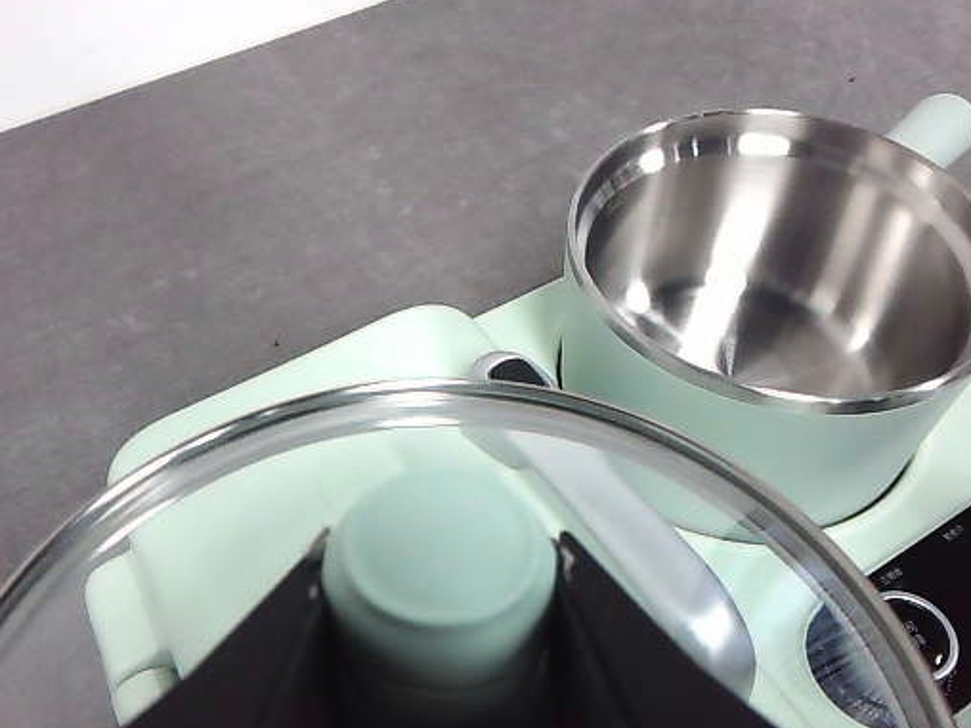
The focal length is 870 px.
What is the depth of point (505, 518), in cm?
10.2
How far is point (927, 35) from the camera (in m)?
0.66
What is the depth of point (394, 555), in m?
0.10
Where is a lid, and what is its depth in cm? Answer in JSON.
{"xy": [463, 516], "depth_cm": 10.2}
